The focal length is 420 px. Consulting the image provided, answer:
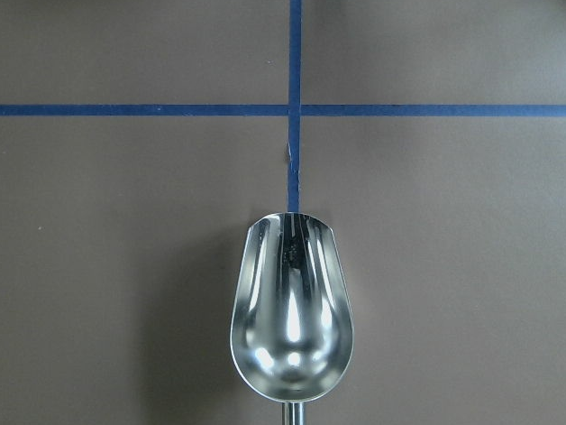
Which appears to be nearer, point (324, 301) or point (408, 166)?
point (324, 301)

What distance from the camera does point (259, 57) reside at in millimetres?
361

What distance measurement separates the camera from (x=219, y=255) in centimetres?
36.6

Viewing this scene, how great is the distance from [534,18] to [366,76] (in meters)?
0.153

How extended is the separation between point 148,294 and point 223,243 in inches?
3.16

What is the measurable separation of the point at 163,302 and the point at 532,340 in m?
0.323

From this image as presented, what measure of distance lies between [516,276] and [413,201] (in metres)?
0.111

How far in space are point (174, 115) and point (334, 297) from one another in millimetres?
208

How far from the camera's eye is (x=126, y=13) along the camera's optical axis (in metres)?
0.363

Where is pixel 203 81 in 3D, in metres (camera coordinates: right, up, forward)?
(-0.069, 0.114, 0.363)

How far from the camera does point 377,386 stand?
36.5 cm

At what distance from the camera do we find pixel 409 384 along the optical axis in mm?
365

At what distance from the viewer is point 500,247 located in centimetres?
36.0

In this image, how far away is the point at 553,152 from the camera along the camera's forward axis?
35.7cm

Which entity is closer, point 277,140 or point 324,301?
point 324,301

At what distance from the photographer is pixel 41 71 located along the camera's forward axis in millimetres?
365

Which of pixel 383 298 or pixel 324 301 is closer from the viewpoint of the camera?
pixel 324 301

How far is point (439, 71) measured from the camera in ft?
1.173

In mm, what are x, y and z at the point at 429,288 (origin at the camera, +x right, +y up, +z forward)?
(127, -66, 362)

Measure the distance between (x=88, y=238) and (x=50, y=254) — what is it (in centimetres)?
3.7

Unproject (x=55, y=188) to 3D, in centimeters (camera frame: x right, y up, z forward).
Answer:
(-20.1, 2.1, 36.8)
